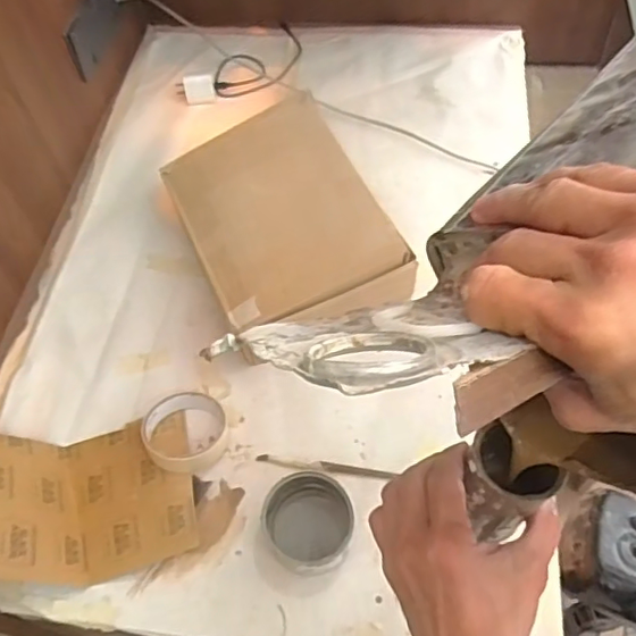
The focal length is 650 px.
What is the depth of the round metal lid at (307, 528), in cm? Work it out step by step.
Opposite edges: (307, 470), (307, 574)
Real span: about 9.6 cm
Span in pixels = 574 - 470 = 104 px
Distance = focal length * real span / span in pixels = 650 * 9.6 / 104 = 60.0 cm
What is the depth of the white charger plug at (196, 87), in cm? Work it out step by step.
Opposite edges: (182, 90), (215, 90)
Real span: about 4.9 cm
Span in pixels = 215 - 182 = 33 px
Distance = focal length * real span / span in pixels = 650 * 4.9 / 33 = 96.5 cm
